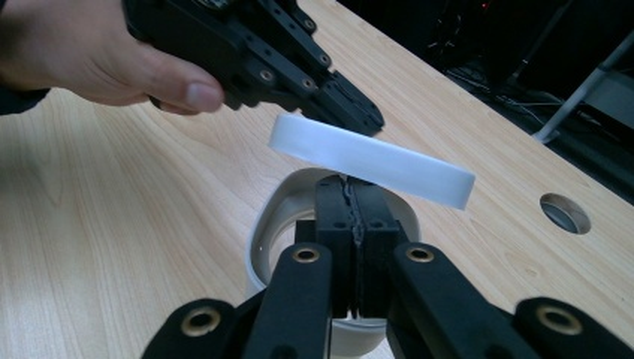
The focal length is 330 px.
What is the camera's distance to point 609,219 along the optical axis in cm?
33.1

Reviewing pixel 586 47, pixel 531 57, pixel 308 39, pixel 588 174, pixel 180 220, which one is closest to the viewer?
pixel 308 39

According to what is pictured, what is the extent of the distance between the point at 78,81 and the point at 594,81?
1.724 metres

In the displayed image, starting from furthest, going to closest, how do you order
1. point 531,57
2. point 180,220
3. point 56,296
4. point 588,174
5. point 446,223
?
point 531,57, point 588,174, point 446,223, point 180,220, point 56,296

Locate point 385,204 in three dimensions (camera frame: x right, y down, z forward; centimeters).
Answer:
(1.9, 0.7, 9.0)

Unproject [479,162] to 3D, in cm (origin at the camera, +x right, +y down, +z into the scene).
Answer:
(17.9, -1.9, 35.6)

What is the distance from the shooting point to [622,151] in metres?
1.610

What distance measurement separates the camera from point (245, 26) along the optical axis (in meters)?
0.164

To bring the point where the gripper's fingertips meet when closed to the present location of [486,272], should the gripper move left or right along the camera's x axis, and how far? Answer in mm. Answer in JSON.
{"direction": "right", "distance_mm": 132}

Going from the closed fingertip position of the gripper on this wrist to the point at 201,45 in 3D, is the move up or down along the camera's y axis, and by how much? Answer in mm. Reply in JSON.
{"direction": "up", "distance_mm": 65}

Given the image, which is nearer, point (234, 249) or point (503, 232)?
point (234, 249)

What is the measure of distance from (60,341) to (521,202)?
38.9 centimetres

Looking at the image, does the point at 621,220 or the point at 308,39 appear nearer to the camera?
the point at 308,39

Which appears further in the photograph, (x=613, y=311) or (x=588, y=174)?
(x=588, y=174)

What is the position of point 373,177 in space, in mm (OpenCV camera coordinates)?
(17, -1, 97)

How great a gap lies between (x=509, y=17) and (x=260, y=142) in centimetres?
194.3

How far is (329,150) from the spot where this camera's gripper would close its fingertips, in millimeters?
20

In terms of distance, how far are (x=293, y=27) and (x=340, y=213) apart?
0.403 ft

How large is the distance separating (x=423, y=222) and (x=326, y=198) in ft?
0.718

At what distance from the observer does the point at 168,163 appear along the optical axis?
28.5 cm

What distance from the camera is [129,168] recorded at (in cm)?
27.5

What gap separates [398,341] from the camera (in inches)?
2.80

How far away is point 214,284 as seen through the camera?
22.5 centimetres

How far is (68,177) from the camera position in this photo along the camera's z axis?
260mm

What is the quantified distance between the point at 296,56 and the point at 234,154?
0.153 m

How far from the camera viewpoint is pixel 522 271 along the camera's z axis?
27.3 cm

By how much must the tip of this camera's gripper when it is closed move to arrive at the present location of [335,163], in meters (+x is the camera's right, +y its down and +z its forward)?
(-0.003, -0.011, -0.011)
